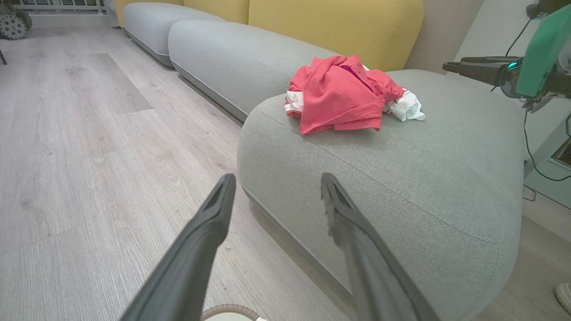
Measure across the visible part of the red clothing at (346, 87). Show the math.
Real size ~ 14.5 cm
Edge pixels: (345, 56), (348, 129)
Apparent size = sqrt((348 - 345)**2 + (129 - 56)**2) = 73 px
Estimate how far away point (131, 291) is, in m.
0.465
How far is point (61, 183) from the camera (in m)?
0.666
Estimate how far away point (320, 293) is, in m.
0.524
